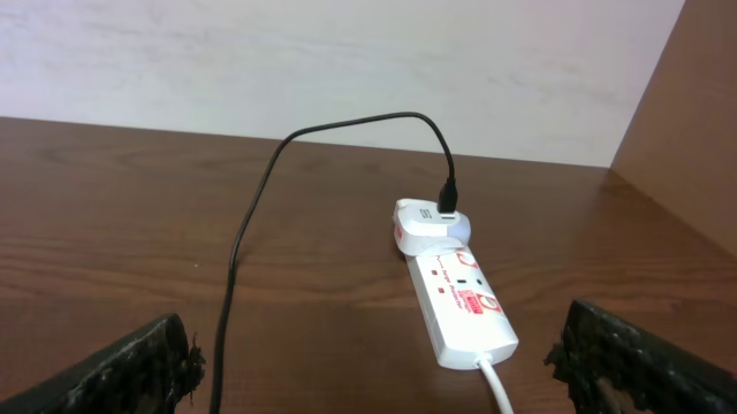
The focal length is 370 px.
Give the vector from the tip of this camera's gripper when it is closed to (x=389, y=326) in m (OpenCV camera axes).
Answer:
(0.021, 0.065, 0.214)

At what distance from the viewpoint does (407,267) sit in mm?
374

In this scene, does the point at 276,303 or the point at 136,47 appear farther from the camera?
the point at 136,47

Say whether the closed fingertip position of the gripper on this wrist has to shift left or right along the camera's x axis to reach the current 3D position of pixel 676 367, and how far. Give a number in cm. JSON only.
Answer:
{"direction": "right", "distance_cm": 5.1}

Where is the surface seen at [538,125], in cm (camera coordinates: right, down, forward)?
(29.4, -13.5, 63.1)

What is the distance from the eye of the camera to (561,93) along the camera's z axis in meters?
0.603

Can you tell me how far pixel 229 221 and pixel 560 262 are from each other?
14.46 inches

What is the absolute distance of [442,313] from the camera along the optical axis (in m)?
0.296

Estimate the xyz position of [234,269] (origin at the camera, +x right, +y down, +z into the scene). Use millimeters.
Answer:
(-119, 59, 341)

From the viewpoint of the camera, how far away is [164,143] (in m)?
0.539

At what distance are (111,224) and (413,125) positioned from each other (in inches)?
17.30

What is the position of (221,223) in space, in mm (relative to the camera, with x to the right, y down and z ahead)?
(-152, 20, 397)

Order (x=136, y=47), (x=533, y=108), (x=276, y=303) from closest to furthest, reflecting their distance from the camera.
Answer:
1. (x=276, y=303)
2. (x=136, y=47)
3. (x=533, y=108)

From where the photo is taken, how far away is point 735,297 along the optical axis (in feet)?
1.329

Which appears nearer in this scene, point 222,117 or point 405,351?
point 405,351

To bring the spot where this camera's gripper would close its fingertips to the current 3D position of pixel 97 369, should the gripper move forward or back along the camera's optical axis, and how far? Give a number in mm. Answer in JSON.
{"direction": "back", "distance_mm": 30}

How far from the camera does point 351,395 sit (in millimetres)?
254

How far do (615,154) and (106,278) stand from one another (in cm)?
77.5

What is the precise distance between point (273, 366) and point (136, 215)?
0.239m

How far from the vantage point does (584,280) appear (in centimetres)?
39.6

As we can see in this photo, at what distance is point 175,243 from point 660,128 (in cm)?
69.8

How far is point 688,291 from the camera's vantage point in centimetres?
40.3

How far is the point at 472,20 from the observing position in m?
0.534

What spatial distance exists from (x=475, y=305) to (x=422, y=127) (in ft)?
1.229

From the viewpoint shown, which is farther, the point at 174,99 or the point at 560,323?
the point at 174,99

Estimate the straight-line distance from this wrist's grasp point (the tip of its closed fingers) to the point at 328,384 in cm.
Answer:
18.8

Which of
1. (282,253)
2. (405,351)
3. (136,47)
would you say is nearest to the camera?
(405,351)
